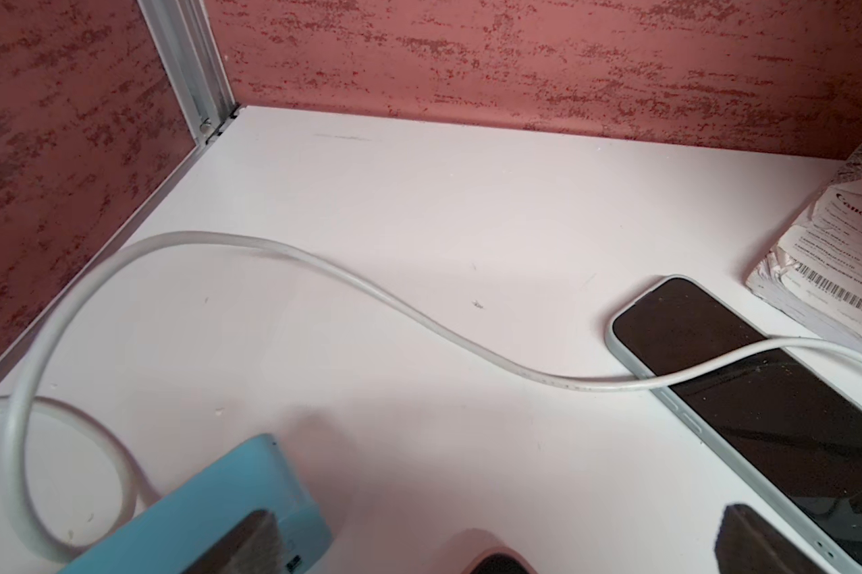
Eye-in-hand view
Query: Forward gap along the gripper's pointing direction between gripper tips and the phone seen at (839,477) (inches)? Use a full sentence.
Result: The forward distance from the fingertips along the gripper's axis to the phone seen at (839,477) is 3.1 in.
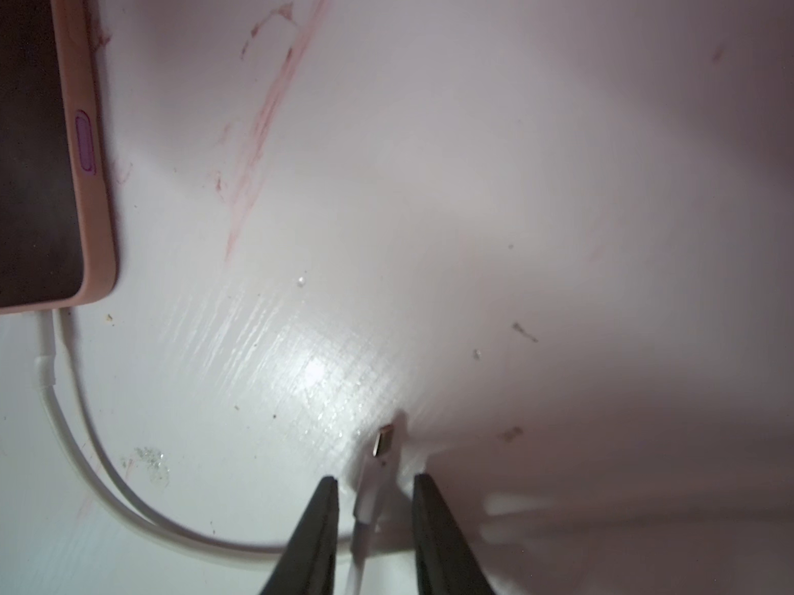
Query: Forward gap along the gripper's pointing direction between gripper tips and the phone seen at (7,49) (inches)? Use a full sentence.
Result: The forward distance from the fingertips along the gripper's axis to the phone seen at (7,49) is 3.3 in.
